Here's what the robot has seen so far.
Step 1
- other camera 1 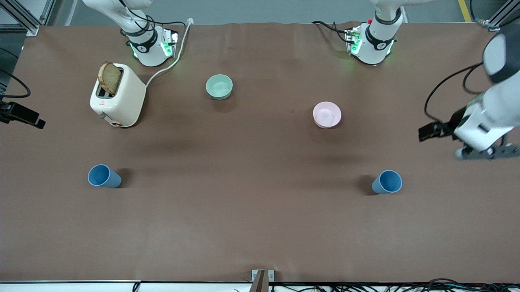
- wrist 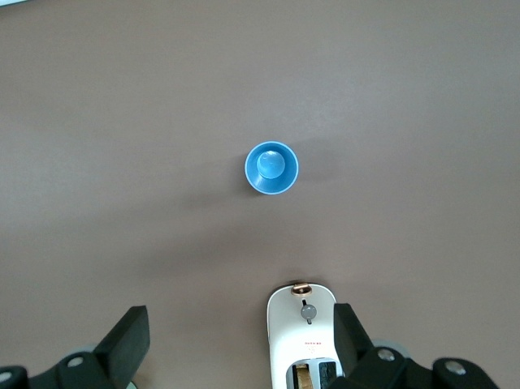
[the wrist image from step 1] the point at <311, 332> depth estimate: 50.4 centimetres.
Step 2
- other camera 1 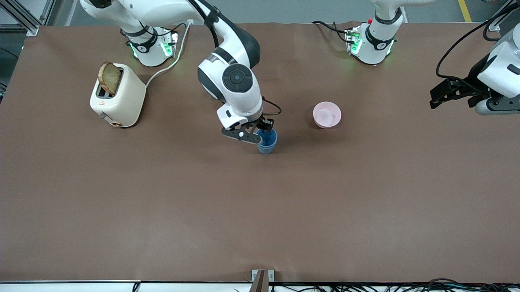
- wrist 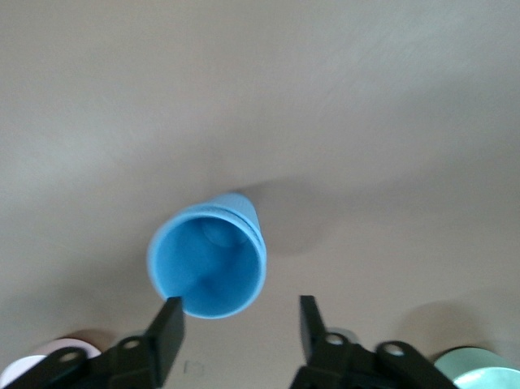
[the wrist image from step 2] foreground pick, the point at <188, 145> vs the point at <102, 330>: The point at <188, 145>.
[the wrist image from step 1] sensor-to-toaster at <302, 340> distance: 50.0 centimetres.
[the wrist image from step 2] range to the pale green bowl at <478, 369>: 33.2 centimetres.
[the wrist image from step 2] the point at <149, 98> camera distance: 31.6 centimetres.
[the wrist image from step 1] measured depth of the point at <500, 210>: 58.9 centimetres.
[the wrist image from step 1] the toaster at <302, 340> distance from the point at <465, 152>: 44.5 centimetres.
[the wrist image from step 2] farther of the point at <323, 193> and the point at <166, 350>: The point at <323, 193>.
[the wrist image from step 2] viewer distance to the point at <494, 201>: 32.5 centimetres.
